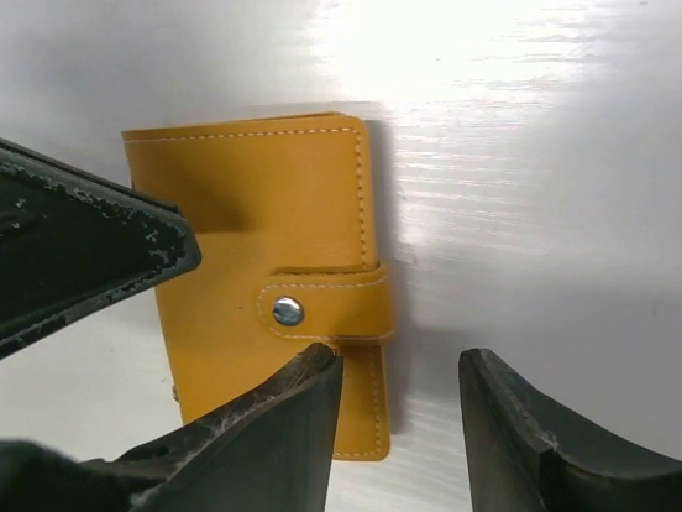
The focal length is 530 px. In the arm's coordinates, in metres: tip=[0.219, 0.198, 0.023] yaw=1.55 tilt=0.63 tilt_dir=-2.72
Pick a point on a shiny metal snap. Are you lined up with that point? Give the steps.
Shiny metal snap: at (289, 314)
Going straight down, the gripper lands at: (416, 336)
Error right in the image ~ -0.033 m
Error up in the image ~ 0.010 m
Image right, in the arm's axes = (cos(yaw), sin(yaw)) = (cos(1.55), sin(1.55)) = (0.021, 1.000)
Image up, in the arm's axes = (-sin(yaw), cos(yaw)) = (-1.000, 0.021)
Move = error right * image right + error up * image up = -0.033 * (0.021, 1.000) + 0.010 * (-1.000, 0.021) = (-0.011, -0.033) m
New position = tip + move = (0.219, 0.198) + (-0.011, -0.033) = (0.208, 0.165) m
Length of the move = sqrt((-0.011)**2 + (-0.033)**2) = 0.035 m
Lined up (within 0.02 m)? 0.035 >= 0.02, so no
